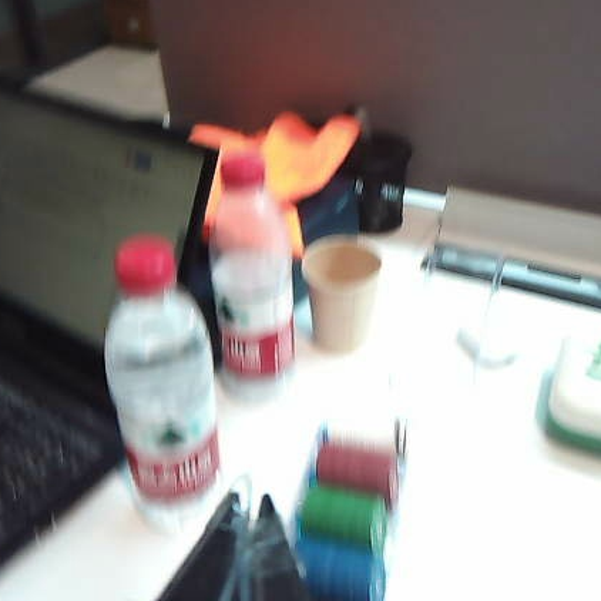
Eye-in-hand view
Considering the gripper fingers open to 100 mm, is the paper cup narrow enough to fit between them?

yes

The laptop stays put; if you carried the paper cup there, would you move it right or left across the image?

left

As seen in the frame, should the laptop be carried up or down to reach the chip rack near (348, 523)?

down

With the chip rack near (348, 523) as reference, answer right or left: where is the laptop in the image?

left

